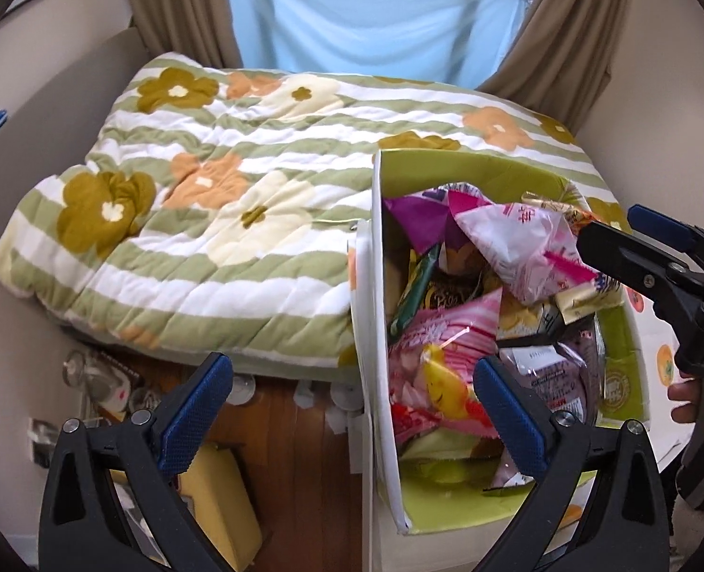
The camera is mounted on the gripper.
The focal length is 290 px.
The wooden floor near <302, 458> sits thirty-five inches from the camera.
The camera sees the pink-and-white bag near <520, 250> at a depth of seven inches.
Seen from the camera, the spot at <257, 440> lies at a depth of thirty-five inches.
